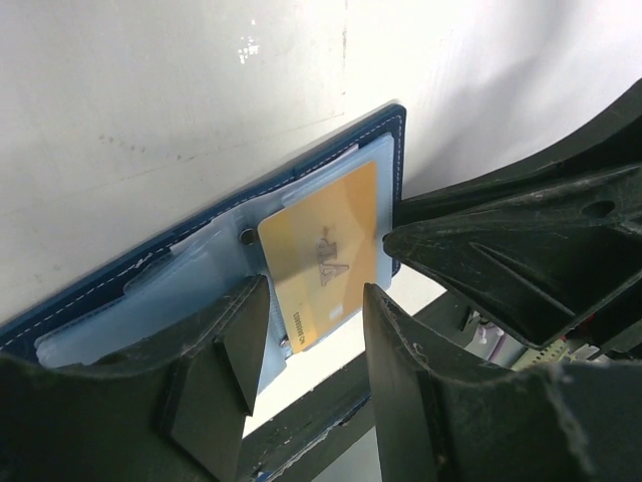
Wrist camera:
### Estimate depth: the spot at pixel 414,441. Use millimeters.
61

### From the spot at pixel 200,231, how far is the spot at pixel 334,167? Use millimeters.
54

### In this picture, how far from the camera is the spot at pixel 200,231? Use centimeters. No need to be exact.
12

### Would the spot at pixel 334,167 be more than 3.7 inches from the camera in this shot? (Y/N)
Y

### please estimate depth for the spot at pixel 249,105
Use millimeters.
116

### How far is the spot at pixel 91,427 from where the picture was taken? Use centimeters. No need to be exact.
5

